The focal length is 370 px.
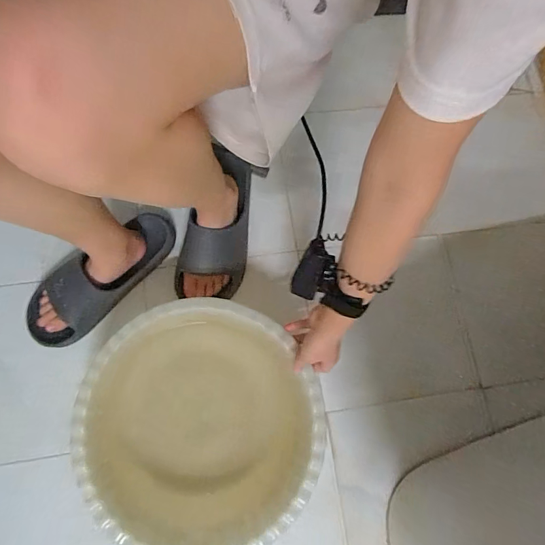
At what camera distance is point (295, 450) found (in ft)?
2.151

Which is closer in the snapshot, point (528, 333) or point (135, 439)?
point (135, 439)

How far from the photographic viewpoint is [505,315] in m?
0.911

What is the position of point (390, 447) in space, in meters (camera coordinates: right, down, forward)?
(0.197, 0.301, 0.684)

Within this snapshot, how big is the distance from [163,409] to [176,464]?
0.084m

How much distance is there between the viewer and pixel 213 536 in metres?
0.557

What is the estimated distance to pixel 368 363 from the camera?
2.428ft

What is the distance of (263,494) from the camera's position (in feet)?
2.008

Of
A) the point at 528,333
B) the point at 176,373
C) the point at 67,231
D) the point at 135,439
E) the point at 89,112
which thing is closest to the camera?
the point at 89,112

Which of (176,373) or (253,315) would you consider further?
(176,373)

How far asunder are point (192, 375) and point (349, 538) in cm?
36.8

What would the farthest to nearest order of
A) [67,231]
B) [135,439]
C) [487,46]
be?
[135,439], [67,231], [487,46]

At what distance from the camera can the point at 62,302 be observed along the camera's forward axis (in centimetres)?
59.5

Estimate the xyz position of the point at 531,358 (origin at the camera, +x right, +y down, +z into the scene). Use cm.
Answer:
(52.9, 17.7, 84.0)

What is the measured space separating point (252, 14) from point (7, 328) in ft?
2.149

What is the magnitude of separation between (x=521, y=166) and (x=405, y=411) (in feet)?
2.114

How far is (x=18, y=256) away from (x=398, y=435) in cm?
75.7

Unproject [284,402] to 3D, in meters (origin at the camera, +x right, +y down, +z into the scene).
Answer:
(0.016, 0.235, 0.694)

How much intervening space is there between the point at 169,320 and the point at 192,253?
0.139 m

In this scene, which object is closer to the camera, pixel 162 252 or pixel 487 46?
pixel 487 46

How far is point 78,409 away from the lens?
1.717 ft

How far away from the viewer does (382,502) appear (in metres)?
0.661

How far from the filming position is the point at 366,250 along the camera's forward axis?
1.192 feet
